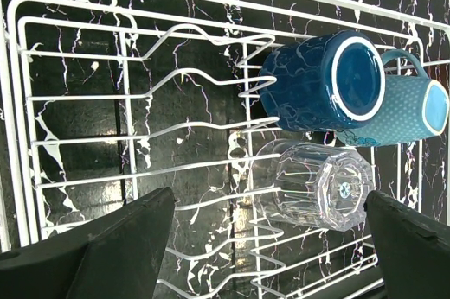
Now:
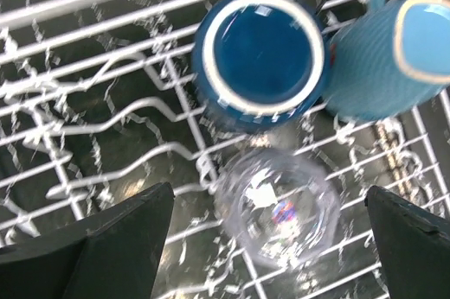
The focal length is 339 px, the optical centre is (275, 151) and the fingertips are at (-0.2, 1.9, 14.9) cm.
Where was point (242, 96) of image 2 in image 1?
[342, 101]
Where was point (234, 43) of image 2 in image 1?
[345, 64]
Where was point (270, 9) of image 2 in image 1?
[368, 52]
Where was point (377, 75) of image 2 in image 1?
[402, 117]
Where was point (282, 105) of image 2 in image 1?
[359, 116]
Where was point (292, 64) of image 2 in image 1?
[367, 91]
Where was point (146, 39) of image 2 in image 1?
[221, 20]
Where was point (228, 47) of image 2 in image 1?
[342, 65]
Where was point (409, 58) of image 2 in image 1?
[426, 114]
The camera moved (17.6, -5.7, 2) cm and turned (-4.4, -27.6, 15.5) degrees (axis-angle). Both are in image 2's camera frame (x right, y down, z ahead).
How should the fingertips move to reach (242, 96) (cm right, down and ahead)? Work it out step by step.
Same point in image 1: (342, 101)
Lens distortion: small
Without the rotation = (342, 101) rotated by (4.4, 27.6, -15.5) degrees = (522, 11)
Parallax in x = 522 - 242 = 280 px
Pixels from centre = 522 - 275 = 247 px
Depth = (focal length * move right - pixels from centre * move ahead) / parallax = (339 * 17.6 - 247 * 2) / 280 = (5966.4 - 494) / 280 = 5472.4 / 280 = 19.5 cm
Right of the camera = (x - centre x) * depth / focal length = (242 - 275) * 19.5 / 339 = -1.9 cm
Down from the camera = (y - centre y) * depth / focal length = (96 - 151) * 19.5 / 339 = -3.2 cm
From the fingertips = (right, down, depth) - fingertips = (-1.9, -3.2, 19.5) - (-0.2, 1.9, 14.9) = (-1.7, -5.1, 4.6) cm
Between the fingers? no
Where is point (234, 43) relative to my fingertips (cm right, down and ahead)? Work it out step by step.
Same point in image 1: (345, 64)
Lens distortion: small
Without the rotation = (345, 64) rotated by (4.4, 27.6, -15.5) degrees = (513, -36)
Parallax in x = 513 - 234 = 279 px
Pixels from centre = 513 - 275 = 238 px
Depth = (focal length * move right - pixels from centre * move ahead) / parallax = (339 * 17.6 - 238 * 2) / 279 = (5966.4 - 476) / 279 = 5490.4 / 279 = 19.7 cm
Right of the camera = (x - centre x) * depth / focal length = (234 - 275) * 19.7 / 339 = -2.4 cm
Down from the camera = (y - centre y) * depth / focal length = (43 - 151) * 19.7 / 339 = -6.3 cm
From the fingertips = (right, down, depth) - fingertips = (-2.4, -6.3, 19.7) - (-0.2, 1.9, 14.9) = (-2.2, -8.2, 4.8) cm
Between the fingers? no
